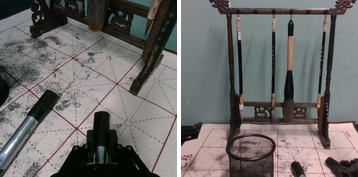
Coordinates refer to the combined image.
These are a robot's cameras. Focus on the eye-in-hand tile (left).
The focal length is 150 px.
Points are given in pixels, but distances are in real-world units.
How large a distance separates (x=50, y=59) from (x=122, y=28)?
5.53 inches

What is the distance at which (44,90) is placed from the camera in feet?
0.756

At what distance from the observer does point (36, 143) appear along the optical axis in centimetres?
17.9

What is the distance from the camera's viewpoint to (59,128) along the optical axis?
0.192 meters

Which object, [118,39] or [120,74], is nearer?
[120,74]

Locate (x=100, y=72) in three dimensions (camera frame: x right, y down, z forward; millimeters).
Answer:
(21, -28, 256)

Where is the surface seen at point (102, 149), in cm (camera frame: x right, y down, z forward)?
(1.4, 6.0, 14.3)

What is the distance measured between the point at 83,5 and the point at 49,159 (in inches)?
9.27

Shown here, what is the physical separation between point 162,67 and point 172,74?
22mm

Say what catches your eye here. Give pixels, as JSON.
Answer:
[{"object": "silver water-based marker", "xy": [102, 141]}]

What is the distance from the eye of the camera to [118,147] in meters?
0.132

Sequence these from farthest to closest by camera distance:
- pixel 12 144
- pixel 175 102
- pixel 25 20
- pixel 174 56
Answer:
pixel 25 20 → pixel 174 56 → pixel 175 102 → pixel 12 144

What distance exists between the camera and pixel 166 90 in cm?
22.9

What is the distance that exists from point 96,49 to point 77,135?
0.608ft

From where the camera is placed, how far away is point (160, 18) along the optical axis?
17.5 centimetres

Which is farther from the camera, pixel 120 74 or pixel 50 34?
pixel 50 34

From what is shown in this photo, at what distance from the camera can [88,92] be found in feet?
0.747

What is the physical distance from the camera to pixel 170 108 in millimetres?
207
